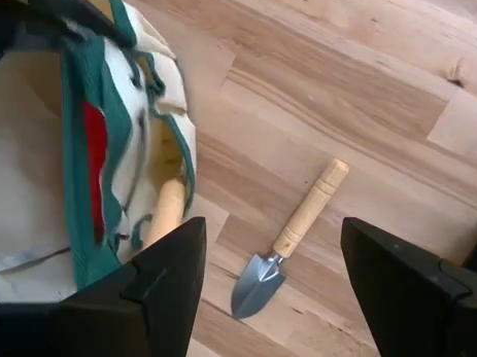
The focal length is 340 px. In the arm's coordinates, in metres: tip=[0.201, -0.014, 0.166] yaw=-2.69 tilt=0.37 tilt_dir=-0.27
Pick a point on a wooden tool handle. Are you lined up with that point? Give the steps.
Wooden tool handle: at (330, 180)
Spot straight below the gripper: (321, 172)
Offset right in the image ≈ 0.007 m
Offset up in the image ≈ -0.006 m
Image right, in the arm's axes = (cos(yaw), sin(yaw)) = (cos(-2.69), sin(-2.69)) = (-0.900, -0.436)
Image up, in the arm's axes = (-sin(yaw), cos(yaw)) = (0.436, -0.900)
Move = offset right · image right + offset up · image up = 0.007 · (-0.900, -0.436) + (-0.006) · (0.436, -0.900) = (-0.009, 0.002) m
Goal = tip + move = (0.201, -0.014) + (-0.009, 0.002) = (0.192, -0.012) m
Length of the move = √((-0.009)² + 0.002²) = 0.009 m
Lined up (within 0.02 m)? 0.009 < 0.02, so yes
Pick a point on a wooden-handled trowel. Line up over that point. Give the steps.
Wooden-handled trowel: at (261, 278)
Spot straight below the gripper: (321, 172)
Offset right in the image ≈ -0.048 m
Offset up in the image ≈ -0.094 m
Image right, in the arm's axes = (cos(yaw), sin(yaw)) = (cos(-2.69), sin(-2.69)) = (-0.900, -0.436)
Image up, in the arm's axes = (-sin(yaw), cos(yaw)) = (0.436, -0.900)
Move = offset right · image right + offset up · image up = -0.048 · (-0.900, -0.436) + (-0.094) · (0.436, -0.900) = (0.002, 0.106) m
Goal = tip + move = (0.201, -0.014) + (0.002, 0.106) = (0.203, 0.092) m
Length of the move = √(0.002² + 0.106²) = 0.106 m
Lined up to begin with (within 0.02 m)? 0.106 ≥ 0.02, so no
